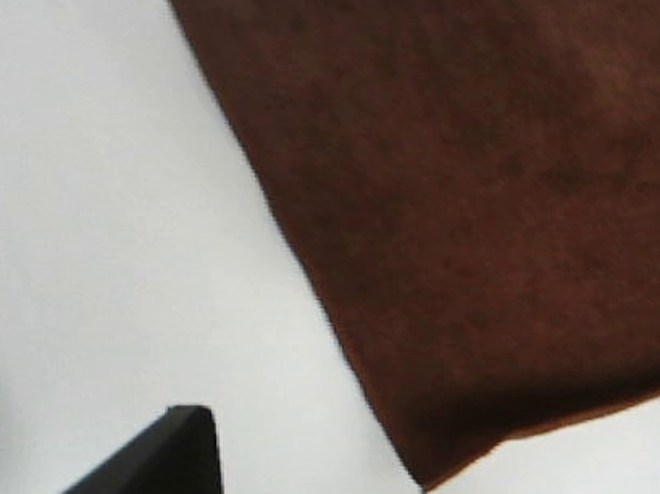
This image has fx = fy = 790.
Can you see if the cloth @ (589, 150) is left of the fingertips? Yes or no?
No
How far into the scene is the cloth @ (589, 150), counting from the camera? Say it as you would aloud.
Thirty-four centimetres
